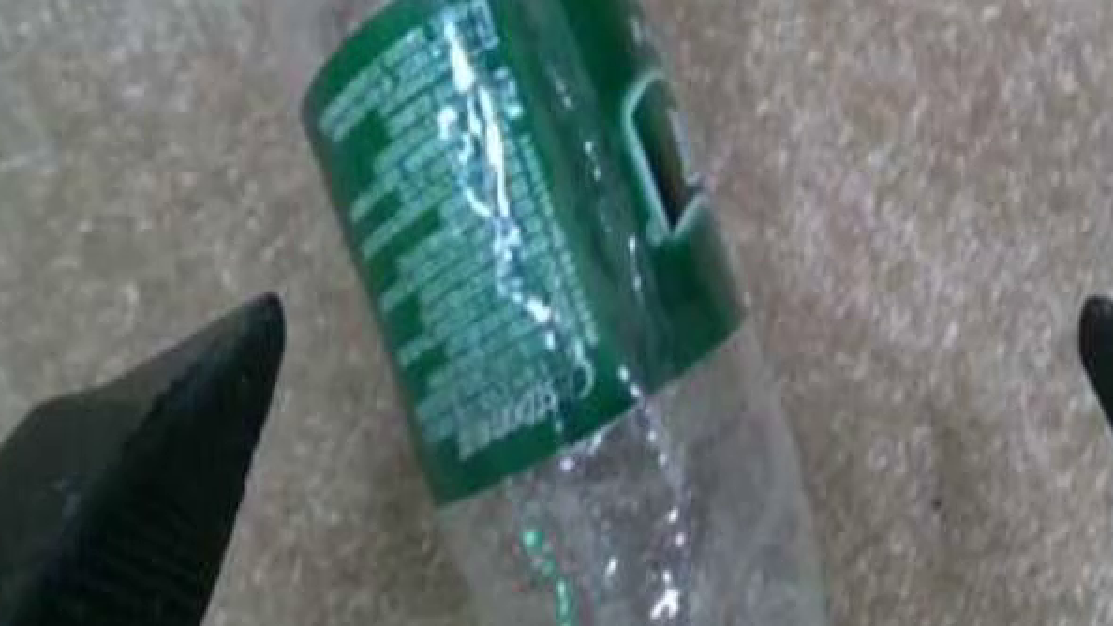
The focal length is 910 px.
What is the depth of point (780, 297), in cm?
19.5
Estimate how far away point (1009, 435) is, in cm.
20.4
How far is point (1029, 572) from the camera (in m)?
0.20
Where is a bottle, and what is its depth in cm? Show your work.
Pixel: (604, 445)
Endpoints: (402, 391), (732, 279)
Size in the image = √((732 − 402)² + (391 − 279)²) = 348 px
True size ≈ 5.2 cm
Distance from the camera = focal length × true size ÷ size in the image = 910 × 5.2 ÷ 348 = 13.6 cm
